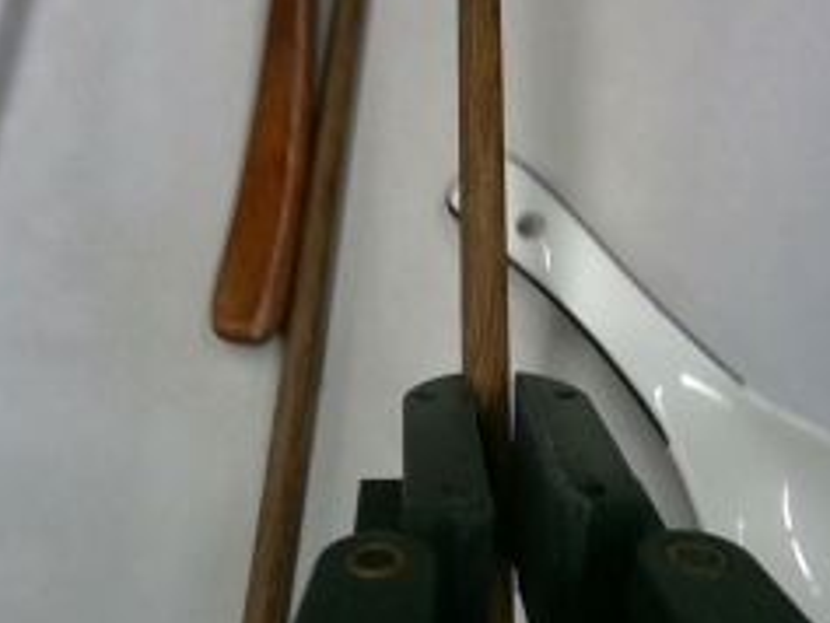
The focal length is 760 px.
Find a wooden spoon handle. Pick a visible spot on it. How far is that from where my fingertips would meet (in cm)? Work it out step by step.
Where the fingertips would meet: at (491, 436), depth ~ 11.4 cm
Wooden spoon handle: at (253, 285), depth ~ 15.6 cm
Forward = object depth - fingertip depth = 15.6 - 11.4 = 4.2 cm
Right of the fingertips ~ -4.5 cm
Down from the fingertips ~ -2.8 cm
Distance = sqrt(forward**2 + right**2 + down**2) = sqrt(4.2**2 + (-4.5)**2 + (-2.8)**2) = 6.8 cm
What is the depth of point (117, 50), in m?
0.170
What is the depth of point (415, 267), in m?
0.160
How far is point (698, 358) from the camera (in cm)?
14.6
